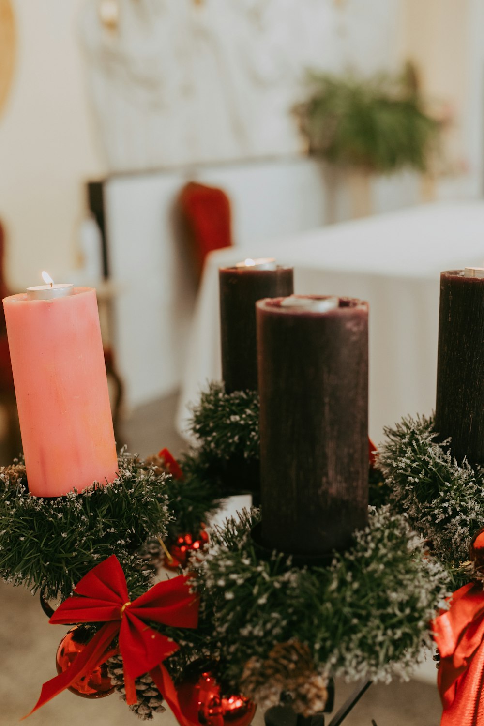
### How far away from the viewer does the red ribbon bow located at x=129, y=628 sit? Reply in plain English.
The red ribbon bow located at x=129, y=628 has a depth from the camera of 79.3 centimeters.

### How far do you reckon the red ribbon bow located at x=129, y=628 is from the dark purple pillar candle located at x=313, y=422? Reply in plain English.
The distance from the red ribbon bow located at x=129, y=628 to the dark purple pillar candle located at x=313, y=422 is 21.2 centimeters.

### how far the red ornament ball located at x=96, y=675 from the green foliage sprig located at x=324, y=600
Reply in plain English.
The real-world distance between the red ornament ball located at x=96, y=675 and the green foliage sprig located at x=324, y=600 is approximately 21.2 centimeters.

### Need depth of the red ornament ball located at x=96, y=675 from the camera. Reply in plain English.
The distance from the camera to the red ornament ball located at x=96, y=675 comes out to 82.0 centimeters.

